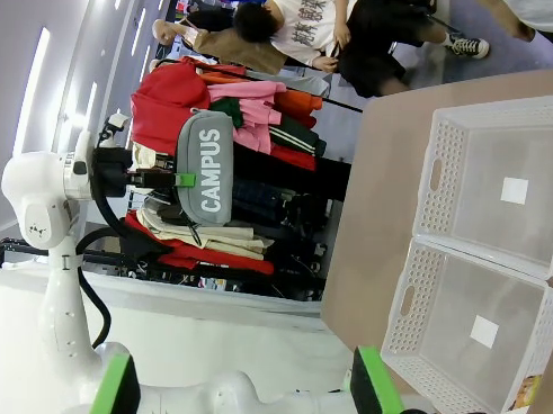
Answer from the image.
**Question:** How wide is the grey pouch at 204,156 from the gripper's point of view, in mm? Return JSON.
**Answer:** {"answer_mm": 101}

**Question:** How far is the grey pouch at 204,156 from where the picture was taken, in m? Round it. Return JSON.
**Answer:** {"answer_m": 0.71}

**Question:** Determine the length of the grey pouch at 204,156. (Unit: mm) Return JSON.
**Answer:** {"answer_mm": 206}

